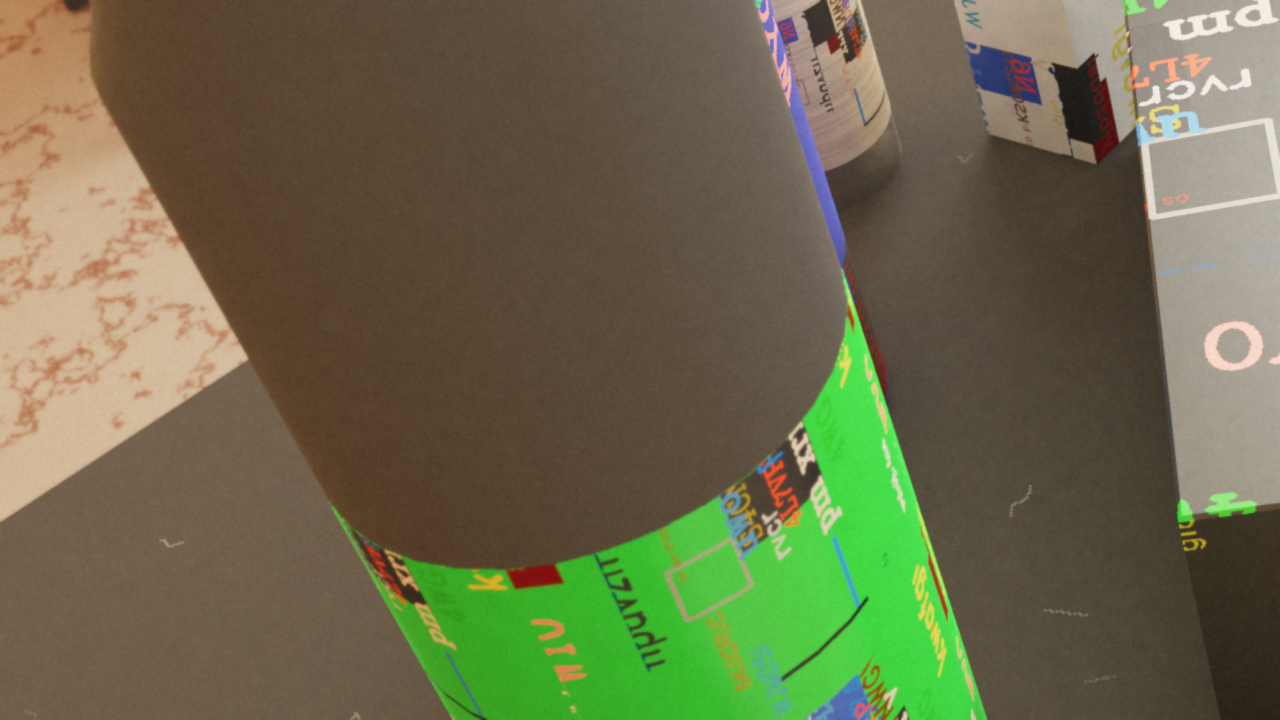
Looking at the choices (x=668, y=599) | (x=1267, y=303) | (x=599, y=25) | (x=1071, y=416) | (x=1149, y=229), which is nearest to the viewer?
(x=599, y=25)

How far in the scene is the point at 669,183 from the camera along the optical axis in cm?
27.6

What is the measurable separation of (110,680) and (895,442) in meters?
0.278

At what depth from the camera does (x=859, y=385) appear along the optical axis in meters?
0.327

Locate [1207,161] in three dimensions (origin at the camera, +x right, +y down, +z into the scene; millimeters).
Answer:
(119, -42, 452)

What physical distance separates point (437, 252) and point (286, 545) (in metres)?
0.316

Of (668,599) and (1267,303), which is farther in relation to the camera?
(1267,303)

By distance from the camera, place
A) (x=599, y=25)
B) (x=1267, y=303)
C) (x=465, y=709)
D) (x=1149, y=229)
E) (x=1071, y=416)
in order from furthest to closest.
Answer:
(x=1071, y=416) → (x=1149, y=229) → (x=1267, y=303) → (x=465, y=709) → (x=599, y=25)

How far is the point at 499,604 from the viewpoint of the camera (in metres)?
0.312

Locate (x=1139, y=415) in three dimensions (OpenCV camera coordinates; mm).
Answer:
(119, 13, 510)

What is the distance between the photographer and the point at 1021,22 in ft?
1.860

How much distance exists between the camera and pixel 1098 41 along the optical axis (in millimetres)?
566

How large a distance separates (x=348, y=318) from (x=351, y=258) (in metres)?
0.011

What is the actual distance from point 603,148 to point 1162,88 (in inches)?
9.55

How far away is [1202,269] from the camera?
1.404 ft

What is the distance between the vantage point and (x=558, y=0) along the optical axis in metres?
0.257

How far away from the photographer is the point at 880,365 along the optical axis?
20.78 inches

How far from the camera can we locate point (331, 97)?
0.838 feet

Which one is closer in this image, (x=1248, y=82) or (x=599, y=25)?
(x=599, y=25)

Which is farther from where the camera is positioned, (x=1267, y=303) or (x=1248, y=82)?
(x=1248, y=82)

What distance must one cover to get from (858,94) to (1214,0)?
118 millimetres

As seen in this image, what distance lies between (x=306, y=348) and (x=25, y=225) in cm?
195.0

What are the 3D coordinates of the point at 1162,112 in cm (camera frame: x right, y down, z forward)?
(11.4, -5.4, 46.9)
